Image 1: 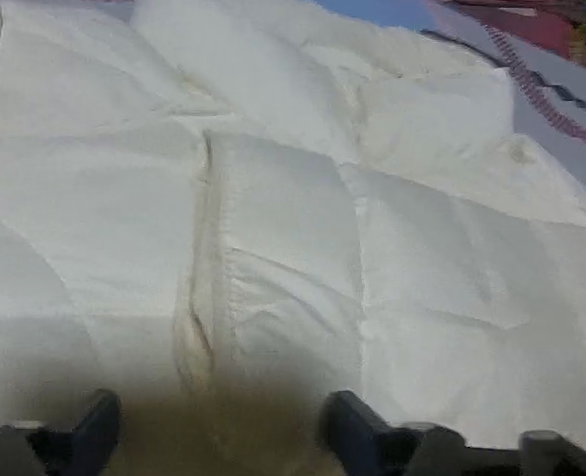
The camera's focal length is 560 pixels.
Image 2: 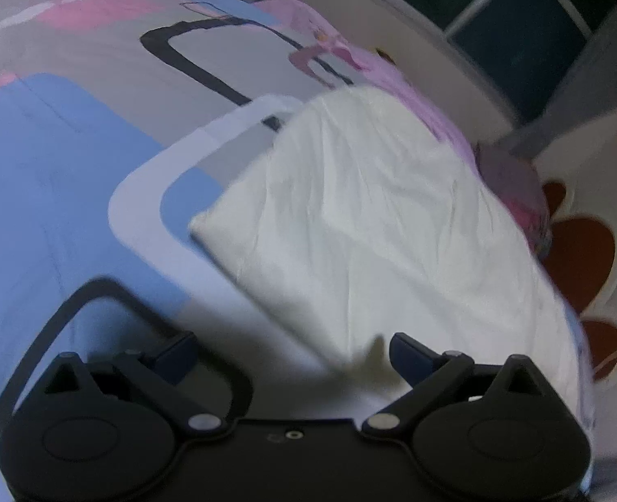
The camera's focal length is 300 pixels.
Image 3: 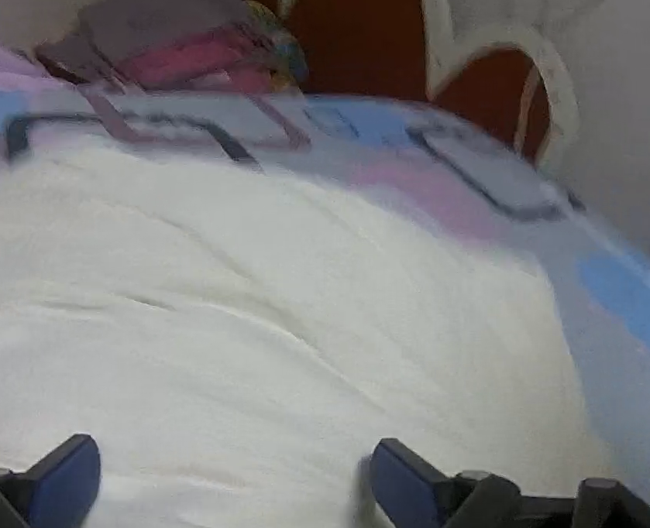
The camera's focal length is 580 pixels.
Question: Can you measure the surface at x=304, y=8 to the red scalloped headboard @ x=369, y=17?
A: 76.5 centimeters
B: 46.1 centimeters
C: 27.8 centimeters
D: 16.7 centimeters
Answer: C

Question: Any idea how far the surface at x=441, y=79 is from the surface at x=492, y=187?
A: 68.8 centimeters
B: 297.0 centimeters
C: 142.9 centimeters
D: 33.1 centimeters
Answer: A

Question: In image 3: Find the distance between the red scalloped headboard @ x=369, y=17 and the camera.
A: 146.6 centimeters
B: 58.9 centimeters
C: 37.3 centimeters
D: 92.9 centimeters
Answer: A

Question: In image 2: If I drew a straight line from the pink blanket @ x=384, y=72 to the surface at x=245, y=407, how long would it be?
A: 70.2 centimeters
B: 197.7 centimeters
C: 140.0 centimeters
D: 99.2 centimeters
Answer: A

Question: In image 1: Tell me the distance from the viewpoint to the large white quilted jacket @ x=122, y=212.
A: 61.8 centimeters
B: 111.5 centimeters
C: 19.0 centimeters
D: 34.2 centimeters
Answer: C

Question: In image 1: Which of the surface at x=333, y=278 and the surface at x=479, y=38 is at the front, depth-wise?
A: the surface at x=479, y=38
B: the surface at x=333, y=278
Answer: B

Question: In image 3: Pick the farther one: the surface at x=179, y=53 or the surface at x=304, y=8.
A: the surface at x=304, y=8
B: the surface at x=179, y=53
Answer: A

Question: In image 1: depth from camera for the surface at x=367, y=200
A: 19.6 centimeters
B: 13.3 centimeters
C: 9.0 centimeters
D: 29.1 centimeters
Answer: A

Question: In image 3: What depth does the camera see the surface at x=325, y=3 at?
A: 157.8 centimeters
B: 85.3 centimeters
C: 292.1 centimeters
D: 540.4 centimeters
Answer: A

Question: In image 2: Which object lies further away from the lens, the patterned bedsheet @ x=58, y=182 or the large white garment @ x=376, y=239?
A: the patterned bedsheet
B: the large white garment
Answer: B

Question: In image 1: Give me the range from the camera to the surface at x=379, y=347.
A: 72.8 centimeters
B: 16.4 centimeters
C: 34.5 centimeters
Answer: B

